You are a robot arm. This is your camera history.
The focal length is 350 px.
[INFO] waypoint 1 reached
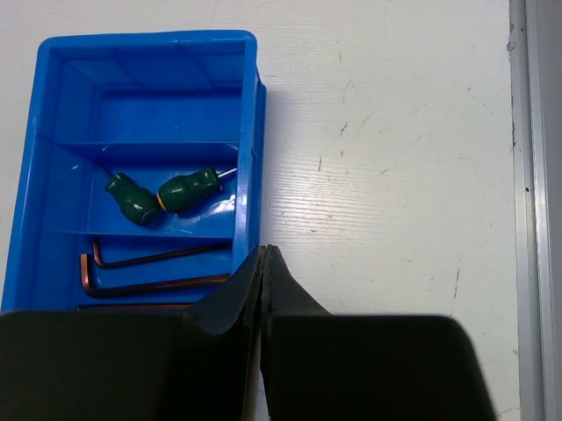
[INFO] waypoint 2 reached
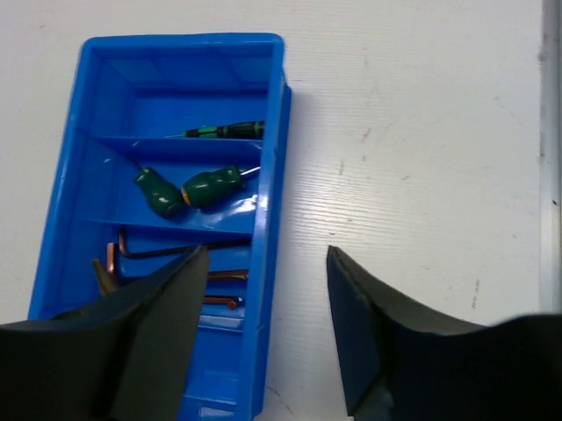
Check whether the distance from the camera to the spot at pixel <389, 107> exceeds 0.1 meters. Yes.
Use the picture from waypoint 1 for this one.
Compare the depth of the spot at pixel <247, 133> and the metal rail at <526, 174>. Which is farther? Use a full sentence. When the spot at pixel <247, 133> and the metal rail at <526, 174> are compared by camera distance, the farther is the metal rail at <526, 174>.
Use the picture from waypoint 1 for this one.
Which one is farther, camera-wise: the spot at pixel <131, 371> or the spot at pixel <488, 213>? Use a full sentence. Between the spot at pixel <488, 213> and the spot at pixel <131, 371>, the one that lies farther from the camera is the spot at pixel <488, 213>.
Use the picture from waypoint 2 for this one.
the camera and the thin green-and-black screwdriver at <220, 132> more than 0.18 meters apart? Yes.
